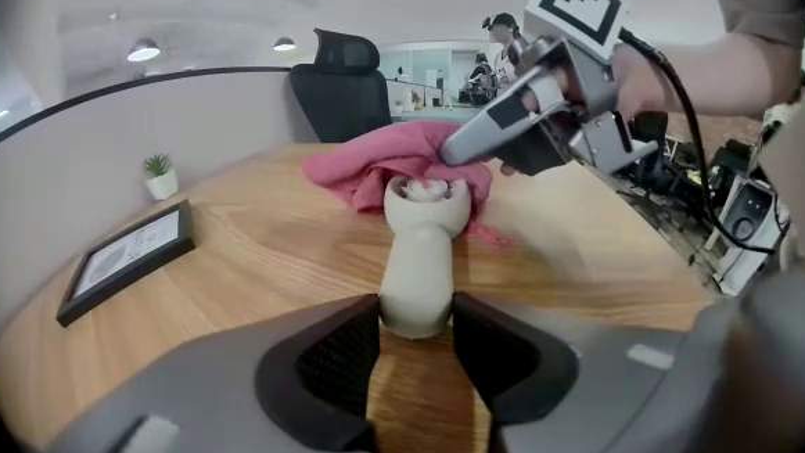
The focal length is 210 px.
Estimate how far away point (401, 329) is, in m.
0.096
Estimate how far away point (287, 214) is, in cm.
22.4
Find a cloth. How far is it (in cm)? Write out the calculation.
Pixel: (360, 166)
Opposite edges: (305, 159), (489, 173)
Apparent size = √((489 - 305)² + (173 - 159)²) = 185 px
Actual size ≈ 17.3 cm
Depth = focal length × actual size / apparent size = 210 × 17.3 / 185 = 19.6 cm
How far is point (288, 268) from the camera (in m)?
0.149
